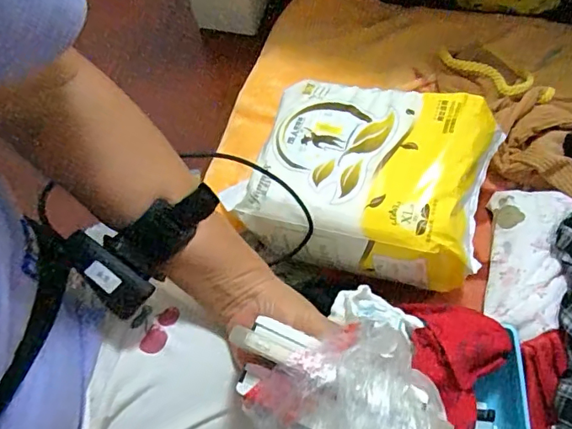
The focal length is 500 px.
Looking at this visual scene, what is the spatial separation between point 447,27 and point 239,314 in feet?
2.313

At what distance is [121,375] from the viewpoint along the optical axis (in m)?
0.408

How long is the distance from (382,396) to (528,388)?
28.2 centimetres

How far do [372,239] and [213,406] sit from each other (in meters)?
0.236

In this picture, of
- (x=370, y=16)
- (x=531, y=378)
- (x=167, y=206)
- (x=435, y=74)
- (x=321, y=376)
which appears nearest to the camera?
(x=321, y=376)

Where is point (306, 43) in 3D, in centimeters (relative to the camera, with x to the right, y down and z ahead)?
(4.0, -32.3, 93.7)

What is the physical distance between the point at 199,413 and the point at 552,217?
51.2 centimetres

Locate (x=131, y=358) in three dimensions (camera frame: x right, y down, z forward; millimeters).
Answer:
(-114, 109, 411)

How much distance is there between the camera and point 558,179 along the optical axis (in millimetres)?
661

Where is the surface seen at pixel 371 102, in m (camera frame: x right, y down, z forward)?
(0.112, -0.145, 0.633)

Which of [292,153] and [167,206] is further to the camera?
[292,153]

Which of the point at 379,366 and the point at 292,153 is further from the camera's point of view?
the point at 292,153

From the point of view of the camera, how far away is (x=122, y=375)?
0.408m

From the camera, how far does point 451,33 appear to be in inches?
33.65

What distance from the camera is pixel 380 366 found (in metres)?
0.322

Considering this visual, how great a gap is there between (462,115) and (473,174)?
71 millimetres

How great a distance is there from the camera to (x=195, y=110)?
85.3cm

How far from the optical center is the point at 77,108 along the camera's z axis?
0.353 m

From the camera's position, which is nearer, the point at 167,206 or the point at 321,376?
the point at 321,376

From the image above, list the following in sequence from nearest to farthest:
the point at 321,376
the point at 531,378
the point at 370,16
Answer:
the point at 321,376, the point at 531,378, the point at 370,16

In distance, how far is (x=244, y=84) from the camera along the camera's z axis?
859mm

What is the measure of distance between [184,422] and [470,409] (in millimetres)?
274

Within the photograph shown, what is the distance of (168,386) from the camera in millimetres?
405
